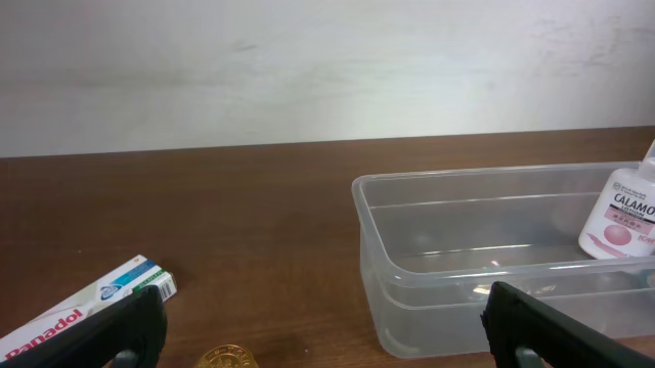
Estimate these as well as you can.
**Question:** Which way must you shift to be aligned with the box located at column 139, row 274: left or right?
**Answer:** left

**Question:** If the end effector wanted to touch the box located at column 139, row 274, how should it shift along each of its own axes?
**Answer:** left 17.2 cm, down 13.4 cm, forward 16.3 cm

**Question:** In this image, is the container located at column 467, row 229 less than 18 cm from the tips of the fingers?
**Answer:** no

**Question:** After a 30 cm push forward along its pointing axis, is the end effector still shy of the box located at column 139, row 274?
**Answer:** no

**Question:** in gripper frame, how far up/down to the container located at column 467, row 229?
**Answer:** down 12.3 cm

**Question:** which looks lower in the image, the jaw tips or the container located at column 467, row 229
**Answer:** the jaw tips

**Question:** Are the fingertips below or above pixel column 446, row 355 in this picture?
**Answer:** above

